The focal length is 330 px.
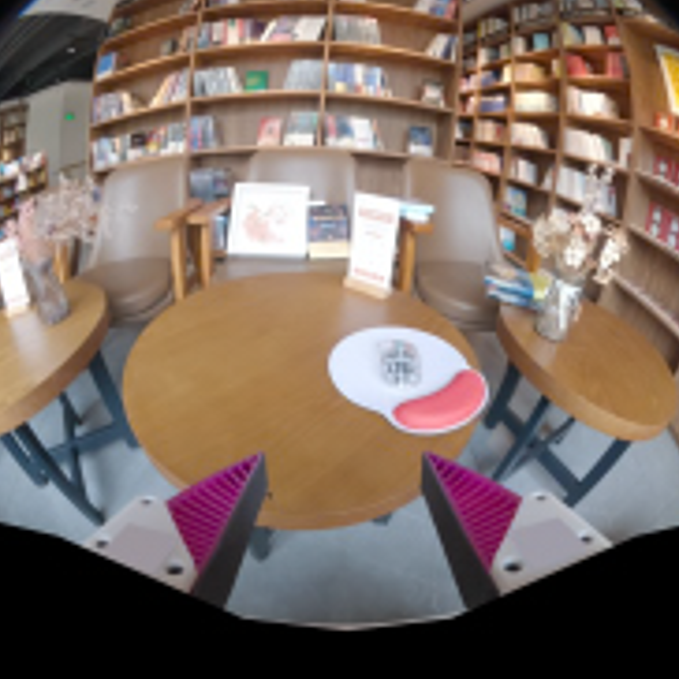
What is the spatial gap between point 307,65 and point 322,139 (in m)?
0.556

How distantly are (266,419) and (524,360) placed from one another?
506 millimetres

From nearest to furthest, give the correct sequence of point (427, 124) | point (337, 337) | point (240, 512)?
point (240, 512)
point (337, 337)
point (427, 124)

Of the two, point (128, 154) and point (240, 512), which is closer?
point (240, 512)

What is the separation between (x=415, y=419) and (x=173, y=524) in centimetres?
36.5

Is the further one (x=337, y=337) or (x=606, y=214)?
(x=606, y=214)

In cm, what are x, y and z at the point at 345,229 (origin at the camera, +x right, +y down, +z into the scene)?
(2.0, -41.3, 118.0)

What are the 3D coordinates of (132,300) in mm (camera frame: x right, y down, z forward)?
(-649, -120, 867)

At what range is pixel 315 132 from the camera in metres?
1.785

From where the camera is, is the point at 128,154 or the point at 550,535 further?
the point at 128,154

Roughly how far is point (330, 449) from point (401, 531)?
58.1 centimetres

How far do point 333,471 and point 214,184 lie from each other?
2.094 m

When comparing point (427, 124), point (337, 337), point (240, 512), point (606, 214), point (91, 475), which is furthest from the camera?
point (427, 124)

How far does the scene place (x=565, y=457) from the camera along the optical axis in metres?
0.948

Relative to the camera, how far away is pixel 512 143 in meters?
2.460

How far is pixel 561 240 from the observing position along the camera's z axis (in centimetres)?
51.5

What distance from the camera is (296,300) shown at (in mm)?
683

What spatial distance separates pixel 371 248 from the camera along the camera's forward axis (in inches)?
27.35

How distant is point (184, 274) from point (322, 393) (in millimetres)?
836

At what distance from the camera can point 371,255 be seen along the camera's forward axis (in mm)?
703

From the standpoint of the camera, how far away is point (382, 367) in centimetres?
50.4

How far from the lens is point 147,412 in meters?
0.387

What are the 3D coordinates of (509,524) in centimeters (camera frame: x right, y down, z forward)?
(5.5, 6.1, 8.4)
